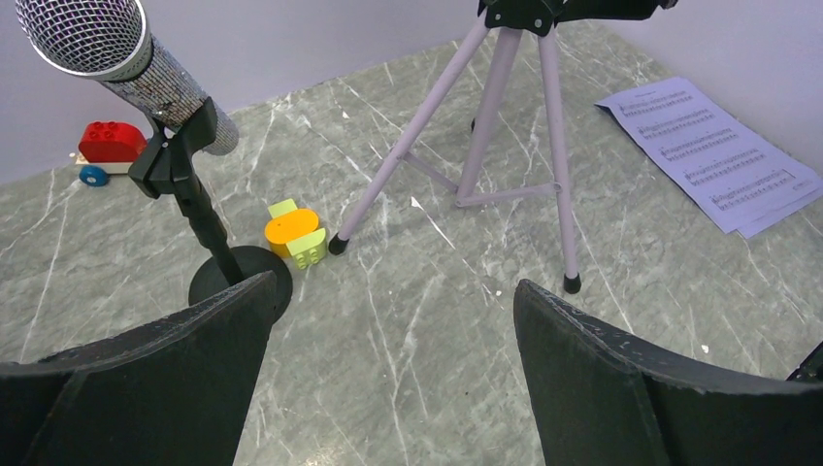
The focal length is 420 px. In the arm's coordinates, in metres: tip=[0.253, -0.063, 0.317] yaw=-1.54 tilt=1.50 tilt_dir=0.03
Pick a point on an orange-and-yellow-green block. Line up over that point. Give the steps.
Orange-and-yellow-green block: at (295, 235)
Where the gripper would land: (383, 439)
Gap right in the picture ≈ -0.111 m
Gap up in the picture ≈ 0.206 m
Picture right, in the arm's axes = (cos(yaw), sin(yaw)) = (cos(-1.54), sin(-1.54)) = (0.031, -1.000)
Picture up, in the arm's axes = (-sin(yaw), cos(yaw)) = (1.000, 0.031)
Move = gap right · picture right + gap up · picture up = -0.111 · (0.031, -1.000) + 0.206 · (1.000, 0.031) = (0.203, 0.117) m
New position = tip + move = (0.253, -0.063) + (0.203, 0.117) = (0.456, 0.054) m
Distance to move = √(0.203² + 0.117²) = 0.234 m
Lined up before moving (within 0.02 m)? 0.234 ≥ 0.02, so no
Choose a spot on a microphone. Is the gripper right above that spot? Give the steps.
Microphone: at (92, 39)
Where the gripper would land: (383, 439)
Gap right in the picture ≈ -0.144 m
Gap up in the picture ≈ 0.111 m
Picture right, in the arm's axes = (cos(yaw), sin(yaw)) = (cos(-1.54), sin(-1.54)) = (0.031, -1.000)
Picture up, in the arm's axes = (-sin(yaw), cos(yaw)) = (1.000, 0.031)
Move = gap right · picture right + gap up · picture up = -0.144 · (0.031, -1.000) + 0.111 · (1.000, 0.031) = (0.107, 0.147) m
New position = tip + move = (0.253, -0.063) + (0.107, 0.147) = (0.360, 0.084) m
Distance to move = √(0.107² + 0.147²) = 0.182 m
Lined up (within 0.02 m)? 0.182 ≥ 0.02, so no
